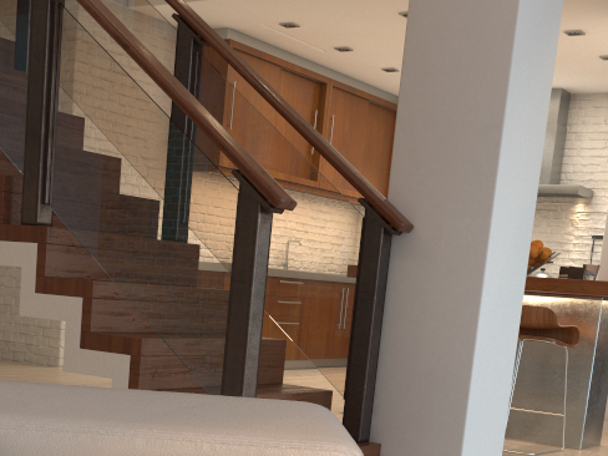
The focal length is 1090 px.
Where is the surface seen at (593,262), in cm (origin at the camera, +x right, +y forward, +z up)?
(279, 1115, -37)

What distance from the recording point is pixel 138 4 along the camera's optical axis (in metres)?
5.25

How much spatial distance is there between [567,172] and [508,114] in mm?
7216

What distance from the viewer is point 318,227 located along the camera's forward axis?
4.66m

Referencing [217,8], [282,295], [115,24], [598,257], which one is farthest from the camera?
[598,257]

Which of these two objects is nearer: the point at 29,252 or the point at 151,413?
the point at 151,413

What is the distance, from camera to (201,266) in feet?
12.6

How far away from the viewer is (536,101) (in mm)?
4621

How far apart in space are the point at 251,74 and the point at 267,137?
0.88ft

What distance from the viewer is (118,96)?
410 cm

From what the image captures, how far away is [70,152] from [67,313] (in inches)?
23.7

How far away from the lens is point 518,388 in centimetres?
638

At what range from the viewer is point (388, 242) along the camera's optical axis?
451 cm

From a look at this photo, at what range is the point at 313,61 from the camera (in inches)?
420

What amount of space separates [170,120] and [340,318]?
1136 millimetres

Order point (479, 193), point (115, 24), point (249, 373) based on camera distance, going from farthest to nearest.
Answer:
1. point (479, 193)
2. point (115, 24)
3. point (249, 373)

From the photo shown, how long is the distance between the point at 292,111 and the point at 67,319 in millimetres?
1336

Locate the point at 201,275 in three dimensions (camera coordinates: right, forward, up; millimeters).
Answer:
(-356, 3841, -161)

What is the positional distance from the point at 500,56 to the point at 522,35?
0.39 ft

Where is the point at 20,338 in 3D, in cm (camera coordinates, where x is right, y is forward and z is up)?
(-228, 866, -85)

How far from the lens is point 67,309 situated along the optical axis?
409cm

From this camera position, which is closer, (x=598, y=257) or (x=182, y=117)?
(x=182, y=117)

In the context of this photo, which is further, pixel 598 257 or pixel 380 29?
pixel 598 257
